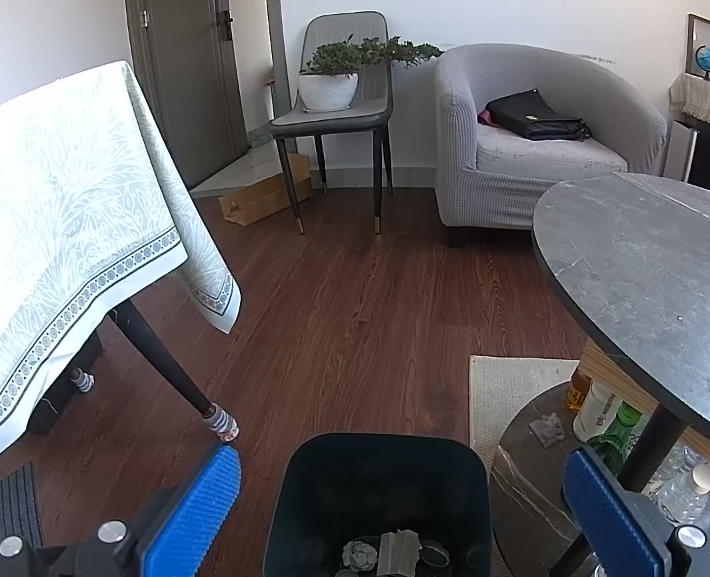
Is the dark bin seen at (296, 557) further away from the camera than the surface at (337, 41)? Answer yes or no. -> No.
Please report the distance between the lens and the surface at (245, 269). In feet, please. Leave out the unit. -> 4.5
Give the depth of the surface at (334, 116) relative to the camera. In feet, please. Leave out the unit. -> 4.3
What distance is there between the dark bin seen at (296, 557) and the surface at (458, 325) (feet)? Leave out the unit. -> 2.4
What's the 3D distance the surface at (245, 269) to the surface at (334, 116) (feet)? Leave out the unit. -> 2.0
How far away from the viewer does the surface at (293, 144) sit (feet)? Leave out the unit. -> 6.2
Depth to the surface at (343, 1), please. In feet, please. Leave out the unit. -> 4.7
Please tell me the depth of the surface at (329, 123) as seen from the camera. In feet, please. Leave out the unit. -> 4.2
